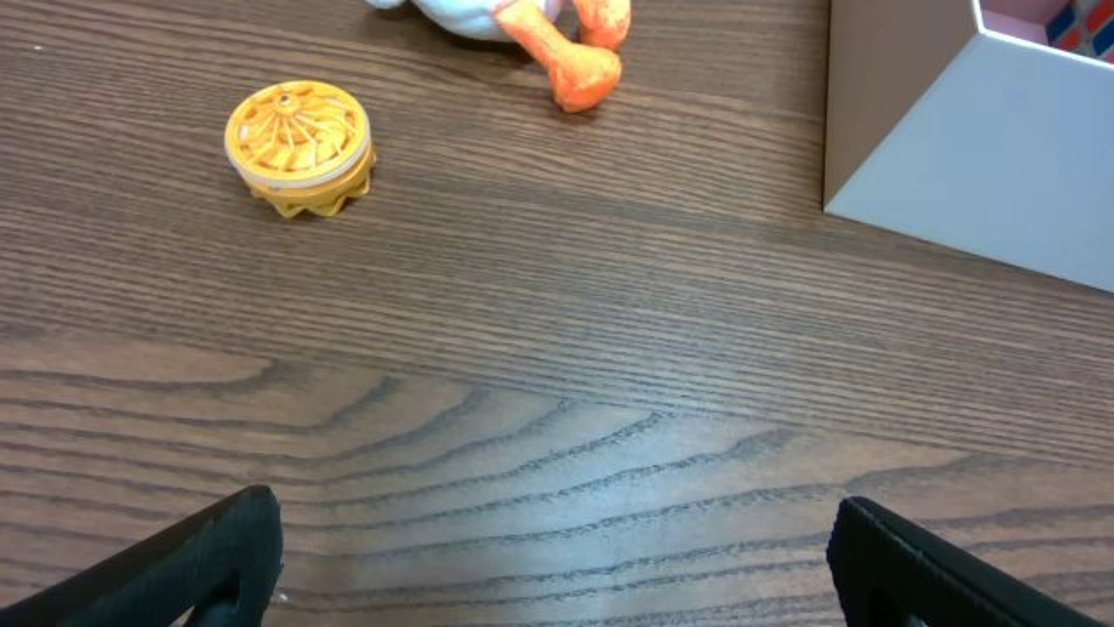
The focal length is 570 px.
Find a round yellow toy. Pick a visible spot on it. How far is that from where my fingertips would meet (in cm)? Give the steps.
Where the fingertips would meet: at (554, 515), depth ≈ 9.5 cm
Round yellow toy: at (300, 148), depth ≈ 20.2 cm
Ahead = object depth − fingertip depth = 20.2 − 9.5 = 10.7 cm
Right of the fingertips ≈ -9.2 cm
Down from the fingertips ≈ -9.3 cm
Straight-line distance = √(ahead² + right² + down²) = √(10.7² + (-9.2)² + (-9.3)²) = 16.9 cm
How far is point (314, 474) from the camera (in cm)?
17.8
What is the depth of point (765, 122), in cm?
27.2
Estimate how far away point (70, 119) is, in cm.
22.7
